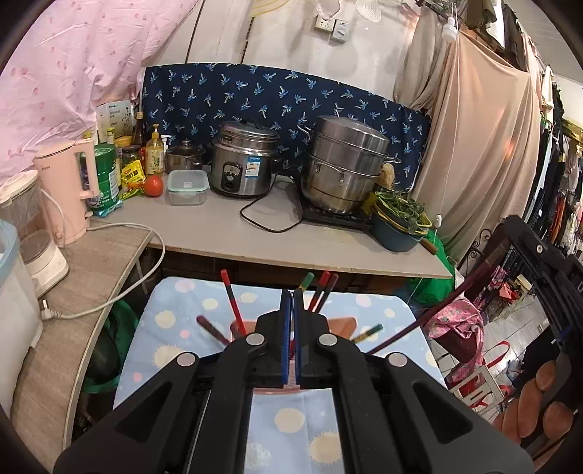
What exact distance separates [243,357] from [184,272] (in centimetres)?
69.8

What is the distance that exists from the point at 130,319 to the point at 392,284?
99.6 cm

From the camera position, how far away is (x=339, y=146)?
65.6 cm

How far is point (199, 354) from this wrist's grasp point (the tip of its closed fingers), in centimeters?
33.4

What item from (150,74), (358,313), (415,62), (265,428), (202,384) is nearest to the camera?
(202,384)

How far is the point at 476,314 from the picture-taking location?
849mm

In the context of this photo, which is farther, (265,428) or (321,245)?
(321,245)

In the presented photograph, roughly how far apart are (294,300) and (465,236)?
142.9 centimetres

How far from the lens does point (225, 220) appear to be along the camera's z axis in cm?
67.8

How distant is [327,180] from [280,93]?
0.481 m

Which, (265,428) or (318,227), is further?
(318,227)

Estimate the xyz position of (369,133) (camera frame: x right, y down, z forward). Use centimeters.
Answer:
(24.2, -32.3, 62.0)

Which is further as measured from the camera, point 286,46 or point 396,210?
point 286,46

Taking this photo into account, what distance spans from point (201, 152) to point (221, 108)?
0.729 ft

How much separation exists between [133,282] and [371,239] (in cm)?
82.7

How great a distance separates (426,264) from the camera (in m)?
0.756

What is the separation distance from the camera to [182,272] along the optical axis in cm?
67.3

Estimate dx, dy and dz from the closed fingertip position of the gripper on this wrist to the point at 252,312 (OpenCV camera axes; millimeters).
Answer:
(-87, 130, 334)

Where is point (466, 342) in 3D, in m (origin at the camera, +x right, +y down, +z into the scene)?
(0.884, 0.534, 0.781)

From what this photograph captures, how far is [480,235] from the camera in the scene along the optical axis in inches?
40.82

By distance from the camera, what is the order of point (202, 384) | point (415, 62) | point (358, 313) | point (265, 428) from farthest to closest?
point (415, 62) > point (358, 313) > point (265, 428) > point (202, 384)

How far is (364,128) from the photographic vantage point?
0.625m

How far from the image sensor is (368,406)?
4.6cm

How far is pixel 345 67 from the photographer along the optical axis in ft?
2.848

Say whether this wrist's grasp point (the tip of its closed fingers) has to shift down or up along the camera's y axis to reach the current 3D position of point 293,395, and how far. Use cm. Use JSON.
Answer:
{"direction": "down", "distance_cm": 24.3}

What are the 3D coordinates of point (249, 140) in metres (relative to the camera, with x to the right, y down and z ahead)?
(-0.144, -0.323, 0.699)

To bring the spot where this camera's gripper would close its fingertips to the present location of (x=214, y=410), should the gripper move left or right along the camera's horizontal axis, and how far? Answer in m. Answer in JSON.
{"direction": "left", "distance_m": 0.021}
